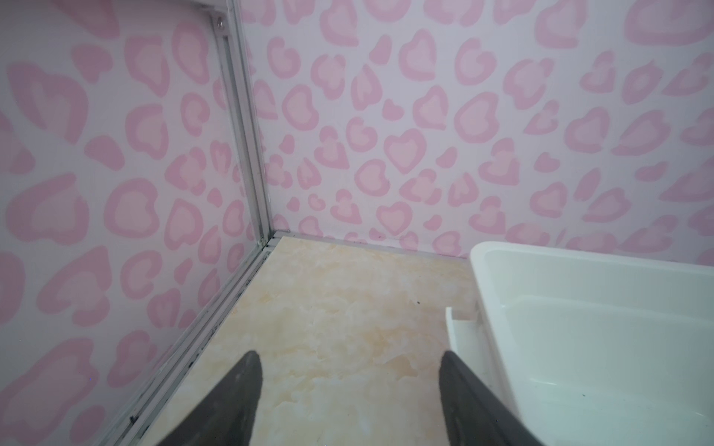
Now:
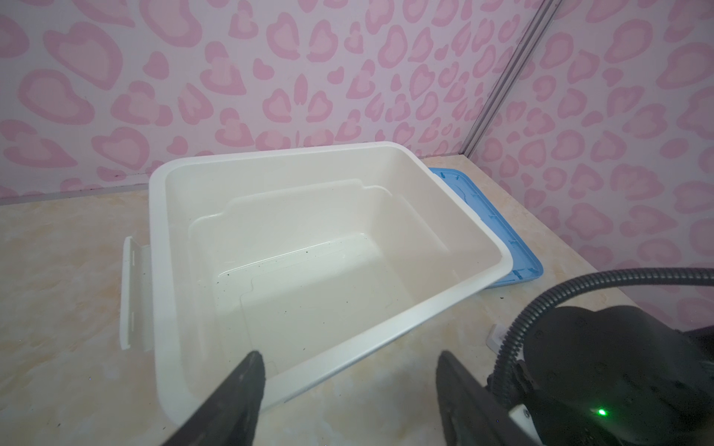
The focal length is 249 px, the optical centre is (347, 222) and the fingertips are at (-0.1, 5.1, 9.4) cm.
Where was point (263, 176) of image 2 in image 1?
[571, 279]
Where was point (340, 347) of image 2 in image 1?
out of view
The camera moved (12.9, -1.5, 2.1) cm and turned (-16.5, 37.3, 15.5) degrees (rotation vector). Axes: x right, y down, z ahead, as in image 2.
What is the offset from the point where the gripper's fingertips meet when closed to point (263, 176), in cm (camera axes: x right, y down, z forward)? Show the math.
Same point in image 1: (571, 279)
Lens distortion: small
Corrected for the turn = (571, 279) rotated by (16.5, -37.3, -15.5) degrees = (365, 172)
Shift in x = 365 - 263 = 102 px
Pixels from centre = 365 - 347 = 18 px
Depth = (focal length * move right - pixels from centre * move ahead) / shift = (249 * 12.9 - 18 * 2.1) / 102 = (3212.1 - 37.8) / 102 = 3174.3 / 102 = 31.1 cm
Right of the camera ~ -10.4 cm
Down from the camera ~ -5.4 cm
Offset = (right, down, depth) - fingertips = (-10.4, -5.4, 31.1) - (-0.1, 5.1, 9.4) = (-10.3, -10.5, 21.7) cm
If I closed now, would that point be between the fingertips? no
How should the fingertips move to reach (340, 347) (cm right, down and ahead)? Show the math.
Same point in image 1: out of view, so can't triangulate
Depth by eye ~ 16.9 cm
Right of the camera ~ -0.5 cm
Down from the camera ~ 7.9 cm
Offset = (right, down, depth) - fingertips = (-0.5, 7.9, 16.9) - (-0.1, 5.1, 9.4) = (-0.4, 2.8, 7.5) cm
If I closed now, would that point be between the fingertips? no
